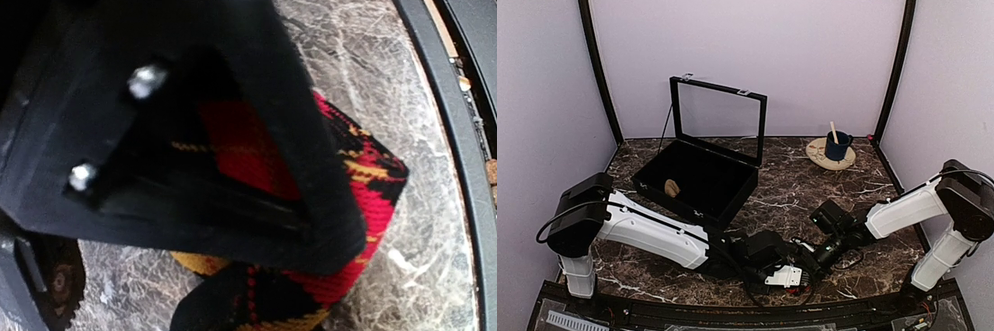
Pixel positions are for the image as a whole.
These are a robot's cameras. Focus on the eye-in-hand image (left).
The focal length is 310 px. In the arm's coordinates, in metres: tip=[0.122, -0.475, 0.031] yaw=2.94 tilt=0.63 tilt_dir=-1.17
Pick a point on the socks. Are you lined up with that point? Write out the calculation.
Socks: at (376, 210)
Spot straight below the gripper: (261, 328)
Error right in the picture ≈ 0.035 m
Error up in the picture ≈ 0.038 m
Picture right, in the arm's axes = (cos(yaw), sin(yaw)) = (cos(2.94), sin(2.94)) = (-0.980, 0.200)
Picture up, in the arm's axes = (-sin(yaw), cos(yaw)) = (-0.200, -0.980)
Move = error right · picture right + error up · picture up = 0.035 · (-0.980, 0.200) + 0.038 · (-0.200, -0.980) = (-0.042, -0.030) m
Target = tip + move = (0.122, -0.475) + (-0.042, -0.030) = (0.080, -0.505) m
Distance to move = √((-0.042)² + (-0.030)²) = 0.052 m
Lined up (within 0.02 m)? 0.052 ≥ 0.02, so no
